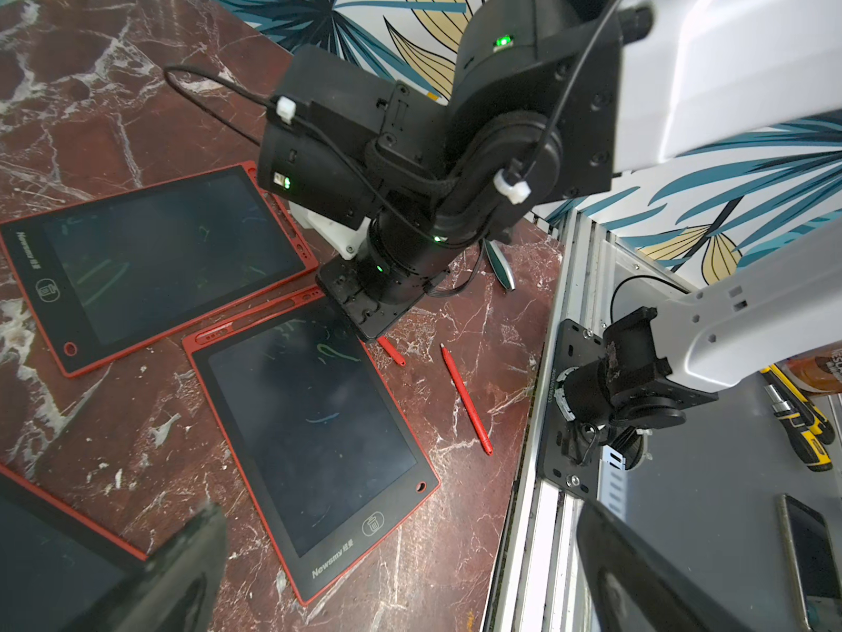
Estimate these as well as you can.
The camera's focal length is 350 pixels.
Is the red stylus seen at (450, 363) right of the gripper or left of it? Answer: right
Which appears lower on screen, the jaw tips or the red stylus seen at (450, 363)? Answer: the jaw tips
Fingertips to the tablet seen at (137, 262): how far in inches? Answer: 13.4 inches
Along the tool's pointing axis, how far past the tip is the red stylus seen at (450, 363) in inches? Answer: 10.4 inches
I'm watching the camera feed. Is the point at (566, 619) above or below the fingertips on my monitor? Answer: below
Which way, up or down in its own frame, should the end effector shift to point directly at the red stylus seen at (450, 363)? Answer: down
